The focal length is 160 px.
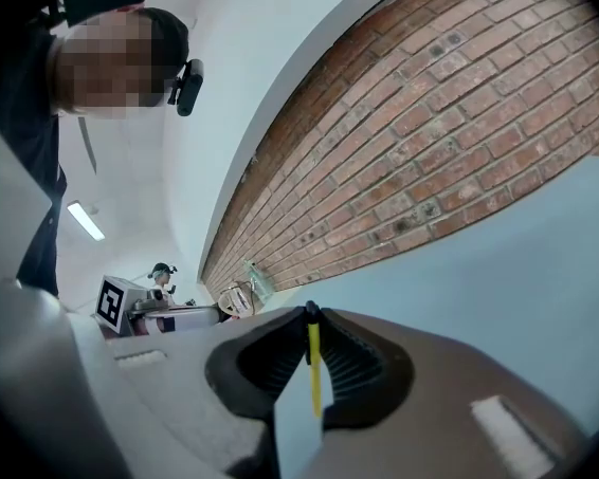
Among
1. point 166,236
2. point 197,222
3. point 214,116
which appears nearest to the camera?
point 214,116

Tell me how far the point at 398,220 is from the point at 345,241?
0.663ft

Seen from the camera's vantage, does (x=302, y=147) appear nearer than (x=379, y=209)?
No

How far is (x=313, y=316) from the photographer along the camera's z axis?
10.4 centimetres

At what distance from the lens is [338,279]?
2.030 ft

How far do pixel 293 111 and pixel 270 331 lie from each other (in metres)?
0.66

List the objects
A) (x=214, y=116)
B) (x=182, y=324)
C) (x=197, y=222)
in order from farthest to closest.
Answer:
1. (x=197, y=222)
2. (x=214, y=116)
3. (x=182, y=324)

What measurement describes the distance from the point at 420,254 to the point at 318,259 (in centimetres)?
40.8

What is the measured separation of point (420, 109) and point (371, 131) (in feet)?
0.47

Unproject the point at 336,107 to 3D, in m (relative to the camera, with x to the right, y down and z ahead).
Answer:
(0.106, -0.407, 0.398)

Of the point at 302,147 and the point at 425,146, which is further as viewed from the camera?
the point at 302,147

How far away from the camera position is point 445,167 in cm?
28.6

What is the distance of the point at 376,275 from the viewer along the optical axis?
0.45 m

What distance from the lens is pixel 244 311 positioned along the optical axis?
82.3cm

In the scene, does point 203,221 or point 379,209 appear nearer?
point 379,209

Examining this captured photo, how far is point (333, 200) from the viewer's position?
1.761 feet

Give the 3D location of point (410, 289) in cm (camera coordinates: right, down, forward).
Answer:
(23.7, 11.2, 29.9)

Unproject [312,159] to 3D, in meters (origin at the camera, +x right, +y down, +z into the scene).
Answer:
(0.044, -0.283, 0.526)

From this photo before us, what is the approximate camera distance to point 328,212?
0.57m

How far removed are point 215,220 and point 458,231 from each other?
127.0 centimetres

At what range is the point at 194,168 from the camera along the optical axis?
3.126 feet

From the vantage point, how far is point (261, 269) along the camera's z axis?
1.07m

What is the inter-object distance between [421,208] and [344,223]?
25.2cm
